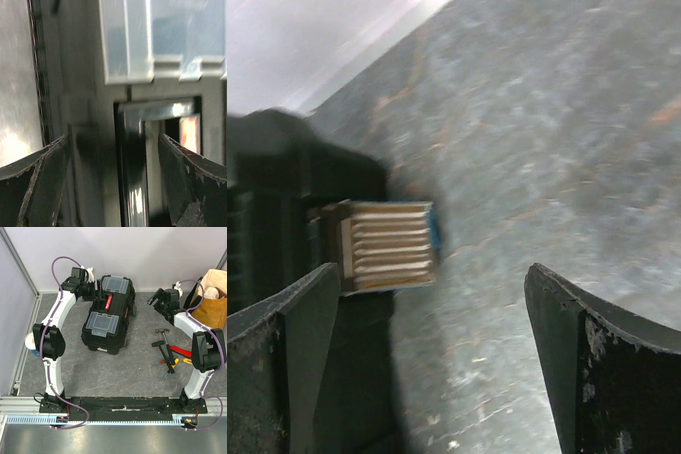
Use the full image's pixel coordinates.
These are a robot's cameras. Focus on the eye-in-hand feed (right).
**What's the horizontal offset of the ribbed latch @ column 389, row 246 from the tool tip in this view, in centimeters? Tell me briefly.**
Should be 3 centimetres left.

**How far should the end effector advance along its axis to be level with the ribbed latch @ column 389, row 246, in centimeters? Tell me briefly.**
Roughly 9 centimetres ahead of the tips.

